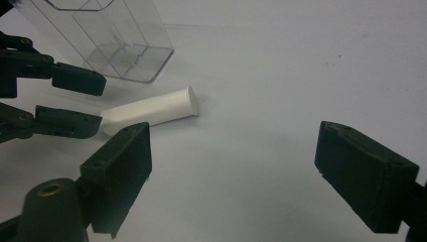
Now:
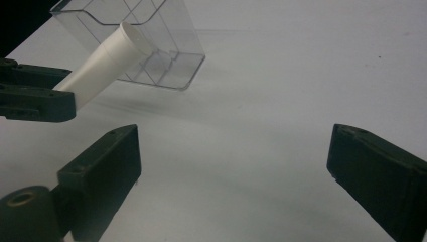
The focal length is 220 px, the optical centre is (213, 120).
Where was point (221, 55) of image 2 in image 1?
[190, 50]
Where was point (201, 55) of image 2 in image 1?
[170, 49]
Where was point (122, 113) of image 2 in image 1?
[84, 106]
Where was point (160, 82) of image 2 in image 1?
[126, 75]
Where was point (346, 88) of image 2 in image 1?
[308, 85]
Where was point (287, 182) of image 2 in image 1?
[245, 176]
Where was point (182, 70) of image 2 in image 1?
[149, 63]
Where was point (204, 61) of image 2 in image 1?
[173, 55]
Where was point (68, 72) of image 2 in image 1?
moved
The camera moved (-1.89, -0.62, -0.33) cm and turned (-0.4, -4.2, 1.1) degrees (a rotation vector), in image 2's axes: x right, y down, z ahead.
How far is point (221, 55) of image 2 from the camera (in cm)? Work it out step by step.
In image 1: (190, 50)
Lens distortion: small
Without the rotation = (190, 50) rotated by (0.4, 4.2, -1.1) degrees = (205, 49)
Parallax in x = 205 - 221 = -16 px
Pixels from centre = 205 - 213 = -8 px
Depth = (focal length × move right - pixels from centre × move ahead) / parallax = (220 × (-1.89) - (-8) × (-0.33)) / (-16) = (-415.8 - 2.64) / (-16) = -418.44 / (-16) = 26.2 cm
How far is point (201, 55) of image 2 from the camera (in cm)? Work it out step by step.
In image 1: (170, 49)
Lens distortion: small
Without the rotation = (170, 49) rotated by (0.4, 4.2, -1.1) degrees = (185, 49)
Parallax in x = 185 - 201 = -16 px
Pixels from centre = 185 - 213 = -28 px
Depth = (focal length × move right - pixels from centre × move ahead) / parallax = (220 × (-1.89) - (-28) × (-0.33)) / (-16) = (-415.8 - 9.24) / (-16) = -425.04 / (-16) = 26.6 cm
